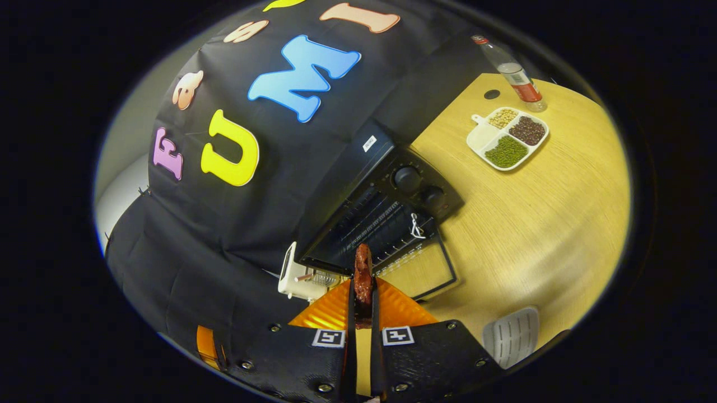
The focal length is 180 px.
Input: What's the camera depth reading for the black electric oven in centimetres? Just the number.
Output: 22.5
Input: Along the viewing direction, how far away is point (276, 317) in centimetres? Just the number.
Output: 90.2
